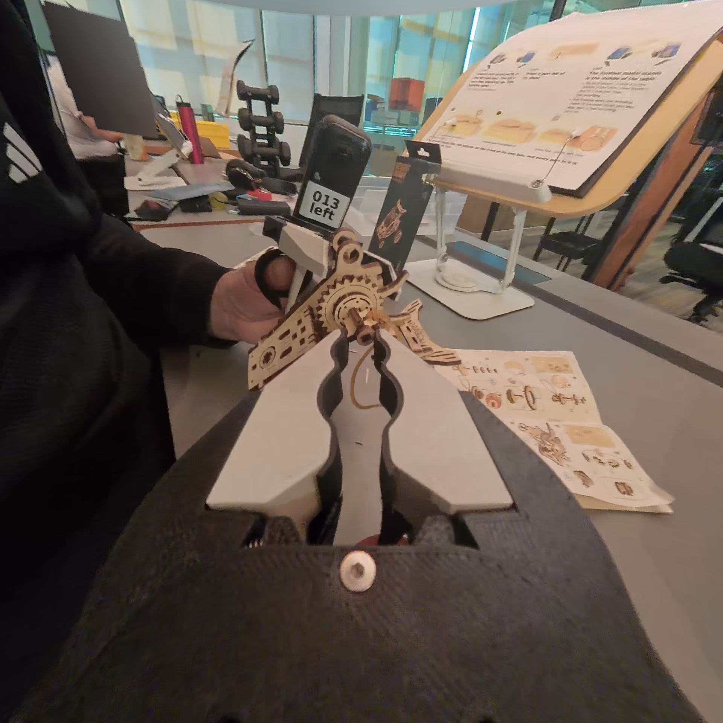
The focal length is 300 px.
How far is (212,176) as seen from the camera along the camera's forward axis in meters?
1.16

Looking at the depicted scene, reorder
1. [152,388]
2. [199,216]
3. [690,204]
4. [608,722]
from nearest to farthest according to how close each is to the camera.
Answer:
1. [608,722]
2. [152,388]
3. [199,216]
4. [690,204]

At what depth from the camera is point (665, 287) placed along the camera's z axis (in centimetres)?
255.2

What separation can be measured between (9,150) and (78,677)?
0.790 ft

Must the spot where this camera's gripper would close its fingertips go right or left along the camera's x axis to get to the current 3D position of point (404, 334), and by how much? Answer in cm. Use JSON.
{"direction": "right", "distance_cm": 2.4}

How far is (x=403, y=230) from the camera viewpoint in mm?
462

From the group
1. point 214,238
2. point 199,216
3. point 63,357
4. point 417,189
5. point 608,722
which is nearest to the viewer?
point 608,722

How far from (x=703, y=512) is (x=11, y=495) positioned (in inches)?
17.32

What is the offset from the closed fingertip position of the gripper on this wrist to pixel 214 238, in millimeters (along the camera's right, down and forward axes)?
(-307, -242, 482)

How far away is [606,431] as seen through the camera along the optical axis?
0.29 metres

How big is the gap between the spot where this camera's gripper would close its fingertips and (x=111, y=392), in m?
0.17

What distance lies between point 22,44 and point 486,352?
410mm

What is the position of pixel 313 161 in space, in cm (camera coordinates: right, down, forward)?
(-3.9, -16.3, 24.7)

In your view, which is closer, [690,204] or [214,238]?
[214,238]

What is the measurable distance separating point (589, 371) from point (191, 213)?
0.88m

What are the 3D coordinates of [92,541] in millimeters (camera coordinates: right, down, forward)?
(-165, 110, 186)

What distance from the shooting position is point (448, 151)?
0.47m

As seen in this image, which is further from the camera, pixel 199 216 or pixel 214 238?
pixel 199 216

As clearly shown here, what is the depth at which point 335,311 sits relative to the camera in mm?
147

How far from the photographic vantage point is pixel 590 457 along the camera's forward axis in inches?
10.14

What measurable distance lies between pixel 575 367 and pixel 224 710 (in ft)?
1.28

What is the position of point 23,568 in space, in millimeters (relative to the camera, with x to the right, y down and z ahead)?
(-188, 115, 169)

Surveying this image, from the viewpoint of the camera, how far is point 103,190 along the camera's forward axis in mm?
1749

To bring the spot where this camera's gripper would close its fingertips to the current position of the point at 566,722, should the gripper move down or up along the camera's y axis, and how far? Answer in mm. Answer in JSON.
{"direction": "down", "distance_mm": 58}

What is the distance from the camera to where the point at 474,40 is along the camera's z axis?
4531 millimetres

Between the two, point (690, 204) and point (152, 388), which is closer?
point (152, 388)

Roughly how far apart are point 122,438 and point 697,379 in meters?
0.61
